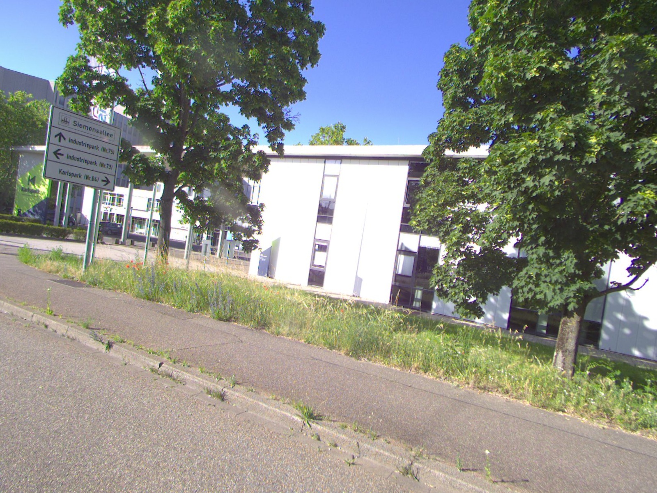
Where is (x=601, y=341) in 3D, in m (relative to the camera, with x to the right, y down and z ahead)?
(11.55, 3.86, 17.31)

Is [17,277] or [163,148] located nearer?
[17,277]

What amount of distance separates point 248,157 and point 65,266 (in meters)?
6.81

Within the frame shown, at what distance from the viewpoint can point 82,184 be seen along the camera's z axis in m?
10.9

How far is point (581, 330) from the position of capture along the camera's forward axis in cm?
802

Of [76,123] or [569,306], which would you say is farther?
[76,123]

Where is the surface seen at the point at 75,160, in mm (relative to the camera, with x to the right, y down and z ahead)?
(-6765, -2210, 10740)

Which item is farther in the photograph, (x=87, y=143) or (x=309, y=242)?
(x=309, y=242)

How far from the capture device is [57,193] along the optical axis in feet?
160

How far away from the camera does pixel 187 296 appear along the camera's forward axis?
8.68 metres

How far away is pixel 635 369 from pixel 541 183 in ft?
40.0

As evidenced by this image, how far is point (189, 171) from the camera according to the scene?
13.6 metres

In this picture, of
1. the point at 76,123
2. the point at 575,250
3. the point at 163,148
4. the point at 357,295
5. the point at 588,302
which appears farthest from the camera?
the point at 357,295

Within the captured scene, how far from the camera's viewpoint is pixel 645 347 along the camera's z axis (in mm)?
16531

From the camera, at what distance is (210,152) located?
43.7 feet

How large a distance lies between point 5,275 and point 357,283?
16626 mm

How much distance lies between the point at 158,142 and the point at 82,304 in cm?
788

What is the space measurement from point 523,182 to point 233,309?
547 cm

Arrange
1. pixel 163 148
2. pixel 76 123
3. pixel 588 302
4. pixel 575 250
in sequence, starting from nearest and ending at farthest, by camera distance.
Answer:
pixel 575 250 < pixel 588 302 < pixel 76 123 < pixel 163 148

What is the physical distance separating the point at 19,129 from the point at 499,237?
52937 mm

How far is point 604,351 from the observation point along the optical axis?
677 inches

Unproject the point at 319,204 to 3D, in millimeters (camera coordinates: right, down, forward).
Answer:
(-582, -2446, 24913)

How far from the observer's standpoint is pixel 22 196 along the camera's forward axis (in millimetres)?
45082
